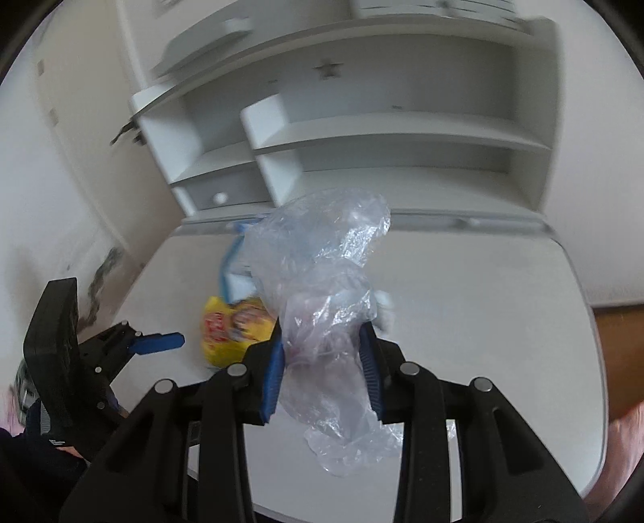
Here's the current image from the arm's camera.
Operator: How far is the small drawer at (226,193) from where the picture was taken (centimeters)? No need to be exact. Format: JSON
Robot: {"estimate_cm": 48}
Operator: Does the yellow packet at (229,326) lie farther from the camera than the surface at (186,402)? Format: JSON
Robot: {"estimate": true}
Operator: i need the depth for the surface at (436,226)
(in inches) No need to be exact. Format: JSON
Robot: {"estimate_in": 13}
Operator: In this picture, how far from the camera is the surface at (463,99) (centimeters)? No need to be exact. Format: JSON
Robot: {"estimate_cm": 32}
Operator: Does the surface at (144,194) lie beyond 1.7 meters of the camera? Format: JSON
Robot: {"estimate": false}
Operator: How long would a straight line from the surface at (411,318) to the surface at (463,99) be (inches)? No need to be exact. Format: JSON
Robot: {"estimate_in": 16}
